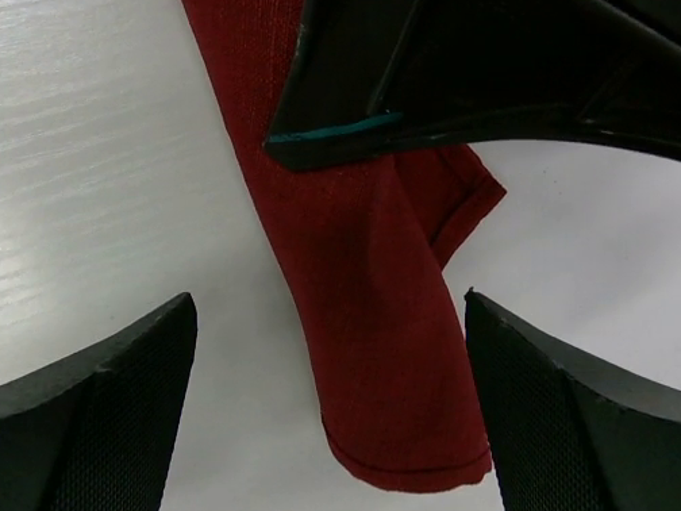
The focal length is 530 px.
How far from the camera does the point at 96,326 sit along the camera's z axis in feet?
0.552

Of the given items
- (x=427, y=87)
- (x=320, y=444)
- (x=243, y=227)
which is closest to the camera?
(x=427, y=87)

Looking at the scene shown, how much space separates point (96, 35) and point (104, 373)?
10.7cm

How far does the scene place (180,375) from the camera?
0.135 meters

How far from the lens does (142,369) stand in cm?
10.9

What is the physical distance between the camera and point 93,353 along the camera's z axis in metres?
0.102

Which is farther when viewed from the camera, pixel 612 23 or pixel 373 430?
pixel 373 430

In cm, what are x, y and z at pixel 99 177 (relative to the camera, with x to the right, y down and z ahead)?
(-7.4, -2.4, 15.9)

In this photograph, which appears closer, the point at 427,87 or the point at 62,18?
the point at 427,87

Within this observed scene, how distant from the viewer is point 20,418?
0.070 meters

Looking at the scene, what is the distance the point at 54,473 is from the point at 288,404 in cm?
13.0

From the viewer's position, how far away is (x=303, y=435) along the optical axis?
0.682 ft

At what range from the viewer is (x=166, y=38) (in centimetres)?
15.8

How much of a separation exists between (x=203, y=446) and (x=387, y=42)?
152 mm

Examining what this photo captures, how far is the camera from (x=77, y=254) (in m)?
0.161

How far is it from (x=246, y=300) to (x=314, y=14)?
0.103m

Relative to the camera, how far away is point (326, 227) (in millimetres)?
156

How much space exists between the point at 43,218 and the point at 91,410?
0.091 meters

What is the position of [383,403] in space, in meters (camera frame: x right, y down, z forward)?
(0.014, 0.049, 0.178)

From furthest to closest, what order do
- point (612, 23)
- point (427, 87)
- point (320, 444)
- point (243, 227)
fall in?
point (320, 444) → point (243, 227) → point (427, 87) → point (612, 23)

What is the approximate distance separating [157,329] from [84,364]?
2.4 centimetres

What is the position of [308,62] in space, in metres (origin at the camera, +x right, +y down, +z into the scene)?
(-0.008, -0.046, 0.125)

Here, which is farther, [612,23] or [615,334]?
[615,334]
